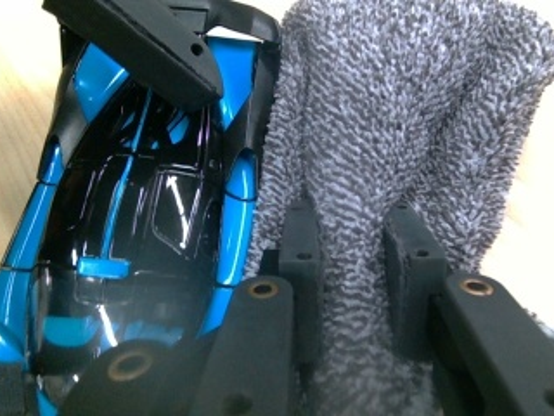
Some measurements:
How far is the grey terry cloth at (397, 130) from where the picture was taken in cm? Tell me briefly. Depth: 8.3 centimeters.
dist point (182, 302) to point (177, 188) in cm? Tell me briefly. Straight line: 3.0 centimeters.
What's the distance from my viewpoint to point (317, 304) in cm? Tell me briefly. The depth is 7.1 centimeters.
